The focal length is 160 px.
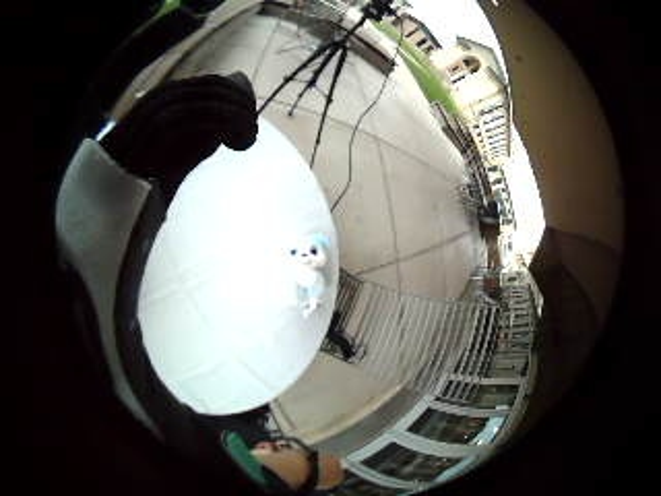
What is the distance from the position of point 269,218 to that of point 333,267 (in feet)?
0.596

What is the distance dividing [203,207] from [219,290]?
0.155 metres

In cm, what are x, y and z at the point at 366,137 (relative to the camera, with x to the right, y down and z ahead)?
(36.5, -119.4, 161.4)

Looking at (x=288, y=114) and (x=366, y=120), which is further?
(x=366, y=120)

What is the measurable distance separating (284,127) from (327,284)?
1315mm

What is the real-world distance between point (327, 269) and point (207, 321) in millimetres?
274

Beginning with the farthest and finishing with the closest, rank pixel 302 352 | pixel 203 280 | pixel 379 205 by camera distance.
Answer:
pixel 379 205 > pixel 302 352 > pixel 203 280

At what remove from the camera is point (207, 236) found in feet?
0.760

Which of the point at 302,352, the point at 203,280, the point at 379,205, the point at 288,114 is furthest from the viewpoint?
the point at 379,205

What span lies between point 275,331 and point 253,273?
0.131 metres

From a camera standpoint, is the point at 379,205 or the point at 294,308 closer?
the point at 294,308

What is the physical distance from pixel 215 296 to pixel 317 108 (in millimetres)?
1754

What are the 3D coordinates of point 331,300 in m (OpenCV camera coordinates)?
(-0.010, 0.148, 0.358)

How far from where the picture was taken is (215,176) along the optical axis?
0.790 ft

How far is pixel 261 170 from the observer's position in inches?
11.38

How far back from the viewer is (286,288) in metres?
0.303

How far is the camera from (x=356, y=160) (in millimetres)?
1469

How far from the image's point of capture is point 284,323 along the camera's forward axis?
0.293m

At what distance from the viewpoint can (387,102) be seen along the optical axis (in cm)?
204.4

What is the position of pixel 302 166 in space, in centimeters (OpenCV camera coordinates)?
(-7.6, -16.7, 33.6)

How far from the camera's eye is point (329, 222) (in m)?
0.366

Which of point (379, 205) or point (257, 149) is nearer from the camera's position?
point (257, 149)

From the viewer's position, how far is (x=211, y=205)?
0.779ft
